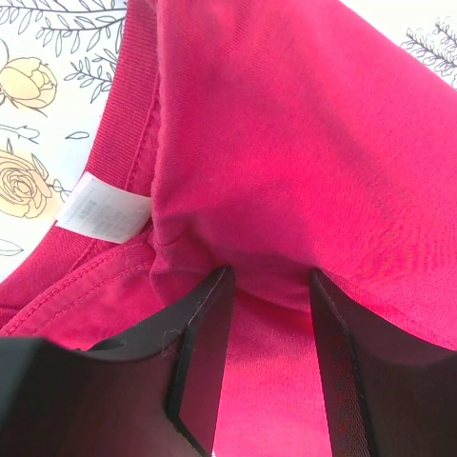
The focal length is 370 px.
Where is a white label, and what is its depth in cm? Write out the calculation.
Location: (102, 211)
Endpoints: (69, 198), (142, 227)
Size in the image = sqrt((142 - 69)**2 + (227 - 198)**2) = 79 px
Real size ~ 2.8 cm
Distance from the camera = focal length * real size / size in the image = 370 * 2.8 / 79 = 13.1 cm
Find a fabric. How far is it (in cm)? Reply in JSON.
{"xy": [292, 145], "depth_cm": 12.7}
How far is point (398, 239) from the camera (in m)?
0.14
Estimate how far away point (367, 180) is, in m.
0.13
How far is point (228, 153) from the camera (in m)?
0.13
